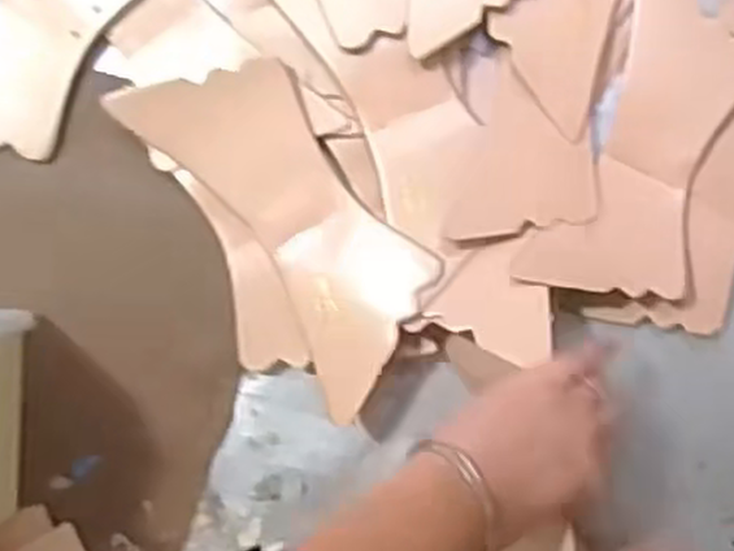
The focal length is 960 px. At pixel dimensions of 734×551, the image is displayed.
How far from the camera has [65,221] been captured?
593 millimetres

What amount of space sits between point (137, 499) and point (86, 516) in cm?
2.8

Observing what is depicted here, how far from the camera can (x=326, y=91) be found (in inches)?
22.28

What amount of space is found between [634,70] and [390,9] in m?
0.152

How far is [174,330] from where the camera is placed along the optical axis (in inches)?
23.24

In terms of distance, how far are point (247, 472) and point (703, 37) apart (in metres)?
0.380

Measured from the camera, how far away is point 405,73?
0.558 meters

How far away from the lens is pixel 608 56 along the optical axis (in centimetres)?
56.4

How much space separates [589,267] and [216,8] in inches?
10.38

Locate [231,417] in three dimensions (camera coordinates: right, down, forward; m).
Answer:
(-0.076, 0.083, 0.591)

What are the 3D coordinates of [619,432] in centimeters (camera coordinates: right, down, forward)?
(16.0, 10.0, 59.5)

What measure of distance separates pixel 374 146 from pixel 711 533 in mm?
316

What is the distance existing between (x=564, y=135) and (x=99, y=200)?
10.74 inches

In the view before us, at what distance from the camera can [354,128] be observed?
1.855 feet

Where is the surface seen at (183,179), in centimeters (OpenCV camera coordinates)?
(-10.2, -5.6, 57.8)

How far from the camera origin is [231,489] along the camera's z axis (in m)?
0.591

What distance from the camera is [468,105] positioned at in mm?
559

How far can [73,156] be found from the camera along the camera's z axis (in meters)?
0.587
